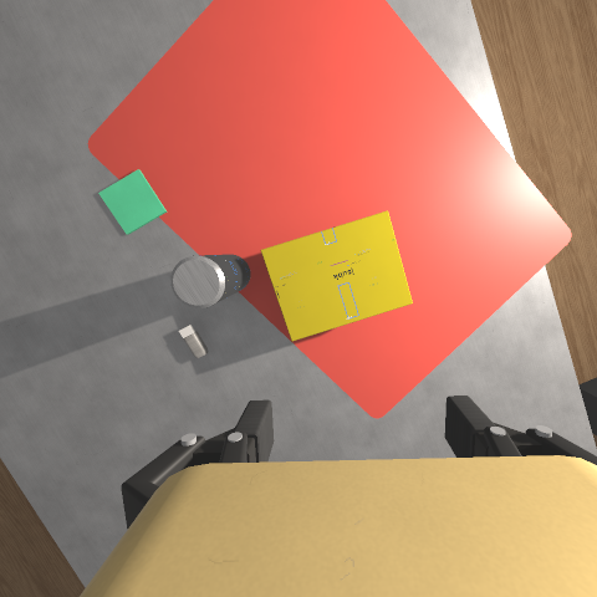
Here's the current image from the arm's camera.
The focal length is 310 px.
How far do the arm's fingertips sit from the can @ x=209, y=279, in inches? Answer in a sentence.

The straight-line distance between the gripper tips and the can @ x=209, y=279 is 9.1 inches.

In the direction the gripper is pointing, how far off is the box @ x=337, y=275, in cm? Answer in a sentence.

Depth-wise, along the approach, the box @ x=337, y=275 lies in front of the fingers by 25.5 centimeters.

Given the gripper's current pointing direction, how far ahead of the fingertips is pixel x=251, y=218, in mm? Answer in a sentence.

For the fingertips to be even with pixel x=251, y=218, the arm must advance 322 millimeters.

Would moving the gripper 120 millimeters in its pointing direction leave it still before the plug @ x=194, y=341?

Yep.

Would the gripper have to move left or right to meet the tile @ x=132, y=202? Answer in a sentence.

In this image, the tile @ x=132, y=202 sits on the gripper's left.

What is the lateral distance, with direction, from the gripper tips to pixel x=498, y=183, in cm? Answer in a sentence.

The left-right offset of pixel x=498, y=183 with respect to the end effector is 22.5 centimeters to the right.

